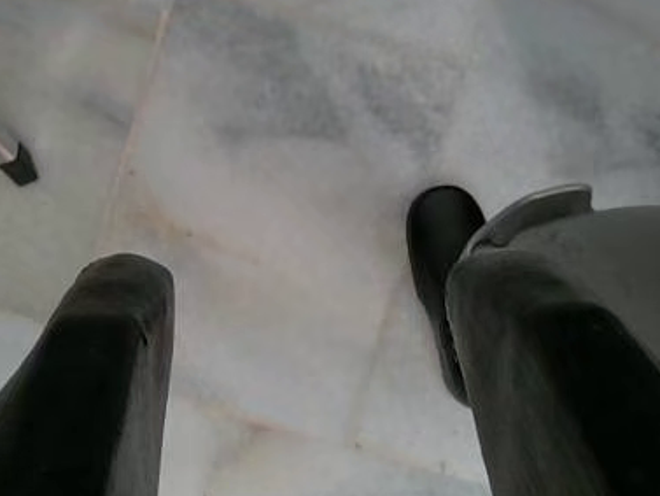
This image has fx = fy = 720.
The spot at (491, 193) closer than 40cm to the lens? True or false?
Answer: false
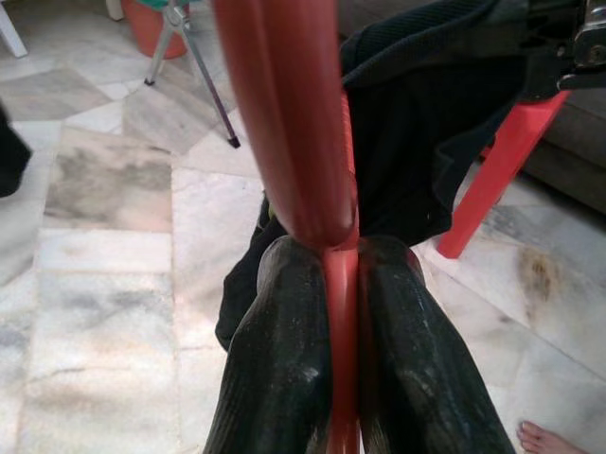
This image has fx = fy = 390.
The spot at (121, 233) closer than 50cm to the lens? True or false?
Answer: false
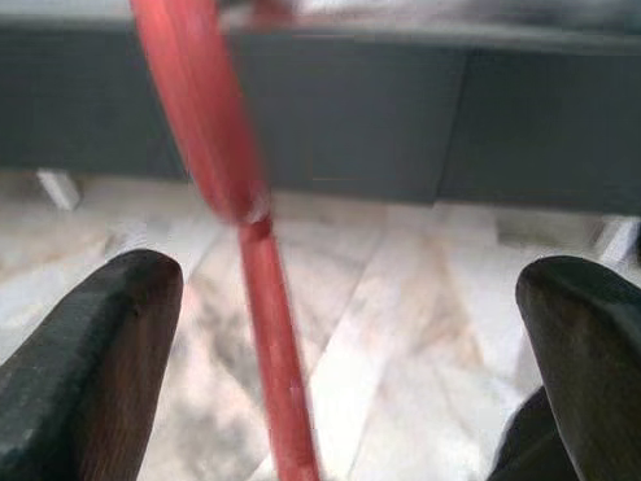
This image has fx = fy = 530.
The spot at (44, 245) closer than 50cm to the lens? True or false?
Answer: false
